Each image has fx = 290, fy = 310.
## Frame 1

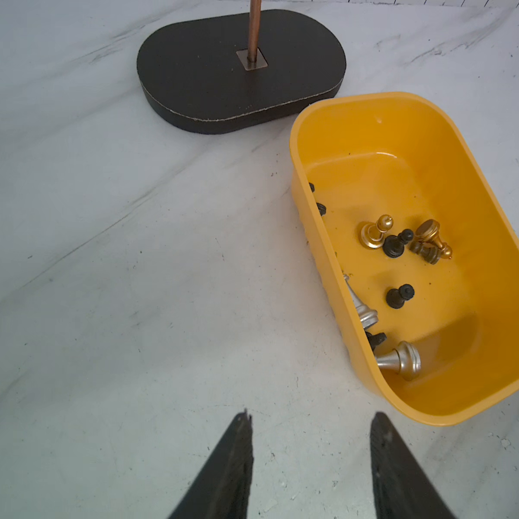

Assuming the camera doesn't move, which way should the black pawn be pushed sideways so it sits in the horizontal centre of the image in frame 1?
left
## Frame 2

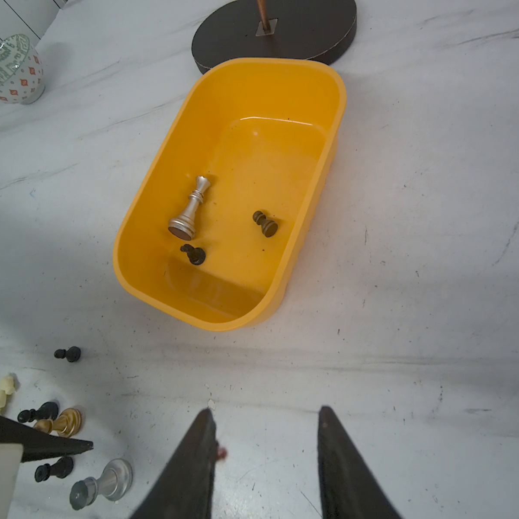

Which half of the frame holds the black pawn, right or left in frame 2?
left
